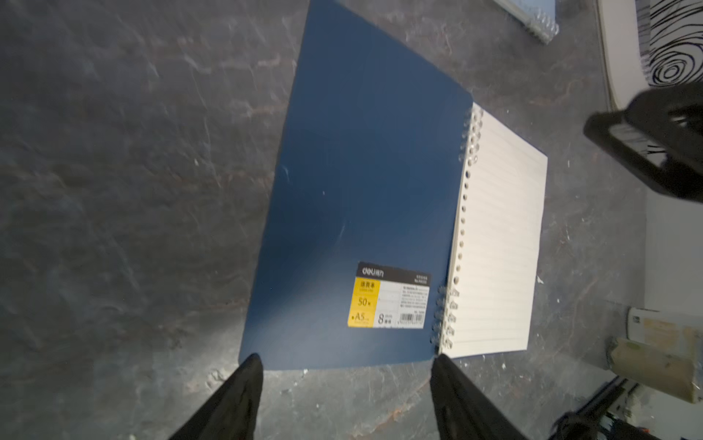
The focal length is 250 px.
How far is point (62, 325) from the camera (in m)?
0.099
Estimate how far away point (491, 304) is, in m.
0.240
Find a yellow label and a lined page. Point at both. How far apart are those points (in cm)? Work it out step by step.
Yellow label: at (364, 297), depth ≈ 16.9 cm
Lined page: at (501, 197), depth ≈ 24.4 cm
Difference across the image ≈ 15.7 cm
Depth difference = 24.4 − 16.9 = 7.5 cm
Distance = √(difference across the image² + depth difference²) = √(15.7² + 7.5²) = 17.4 cm
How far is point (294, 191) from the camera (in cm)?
14.3
